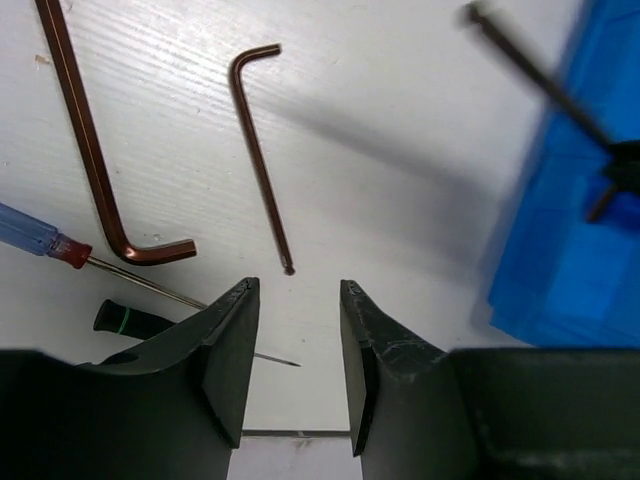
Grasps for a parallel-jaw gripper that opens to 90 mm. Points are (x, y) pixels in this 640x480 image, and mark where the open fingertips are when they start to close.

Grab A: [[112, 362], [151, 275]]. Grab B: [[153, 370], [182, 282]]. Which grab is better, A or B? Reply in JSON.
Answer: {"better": "A", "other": "slips"}

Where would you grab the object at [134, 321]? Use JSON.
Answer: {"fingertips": [[121, 347], [143, 290]]}

